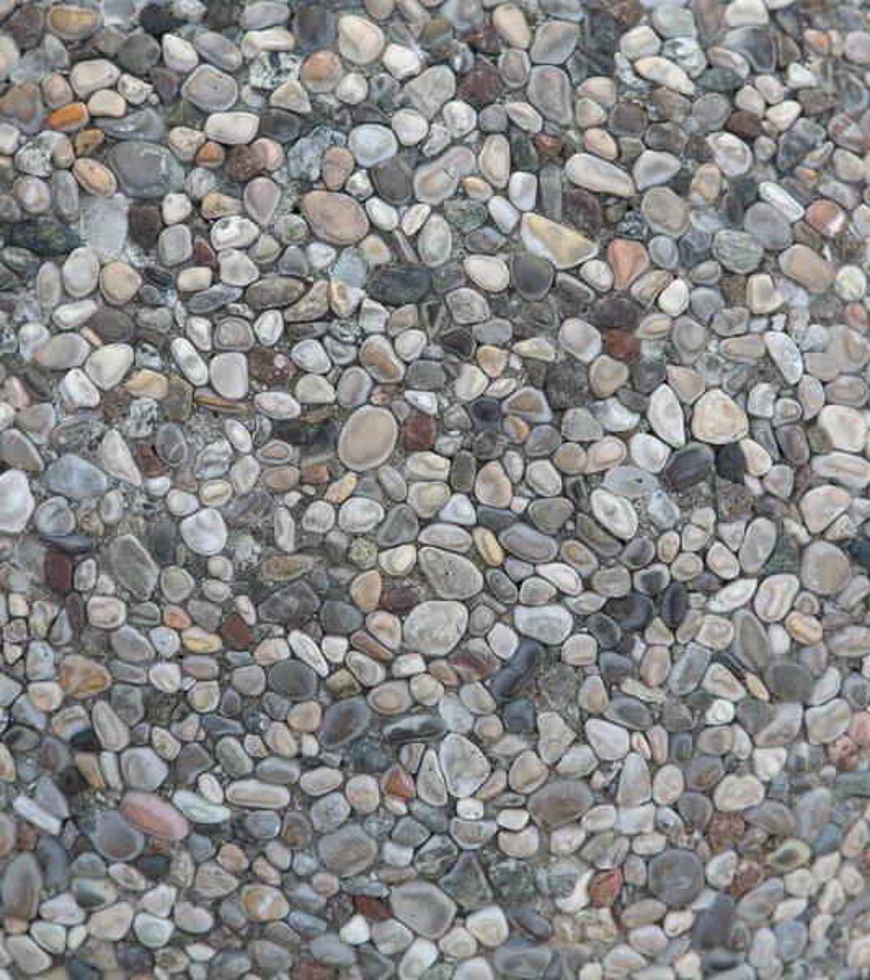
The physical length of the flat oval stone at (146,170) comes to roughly 1.0 inches.
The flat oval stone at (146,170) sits 25.5 inches from the camera.
